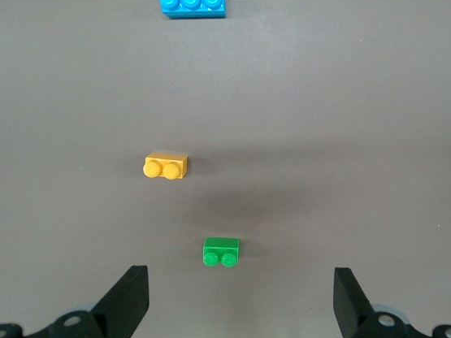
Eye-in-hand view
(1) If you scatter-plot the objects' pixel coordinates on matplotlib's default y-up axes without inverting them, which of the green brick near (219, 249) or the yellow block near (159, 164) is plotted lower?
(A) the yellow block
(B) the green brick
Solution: (A) the yellow block
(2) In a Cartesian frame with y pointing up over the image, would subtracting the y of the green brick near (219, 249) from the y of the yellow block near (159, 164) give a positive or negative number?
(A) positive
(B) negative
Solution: (A) positive
